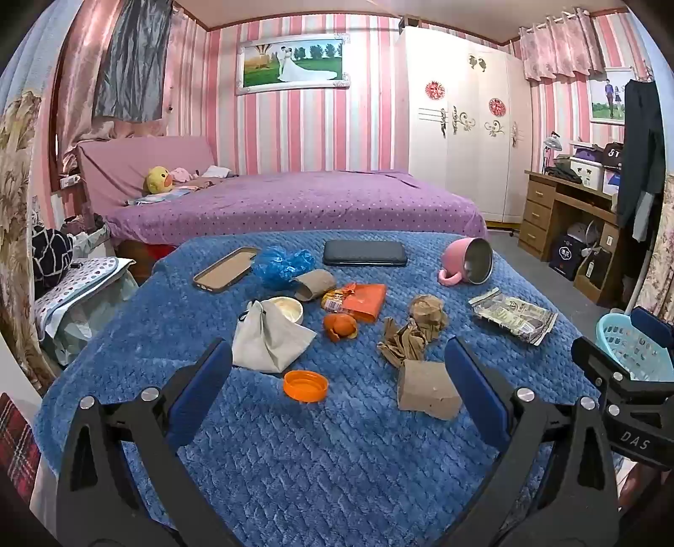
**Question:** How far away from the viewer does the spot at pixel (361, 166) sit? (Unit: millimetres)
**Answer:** approx. 2895 millimetres

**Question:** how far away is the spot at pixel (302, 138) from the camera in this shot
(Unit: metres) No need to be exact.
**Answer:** approx. 2.75 metres

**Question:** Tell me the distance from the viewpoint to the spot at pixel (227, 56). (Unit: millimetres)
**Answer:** approx. 2194 millimetres

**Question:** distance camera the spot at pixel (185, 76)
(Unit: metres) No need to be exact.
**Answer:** approx. 1.94 metres

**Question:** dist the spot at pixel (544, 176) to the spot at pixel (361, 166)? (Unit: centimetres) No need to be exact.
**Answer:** approx. 201 centimetres

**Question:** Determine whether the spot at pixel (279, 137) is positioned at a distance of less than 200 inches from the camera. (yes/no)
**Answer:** yes

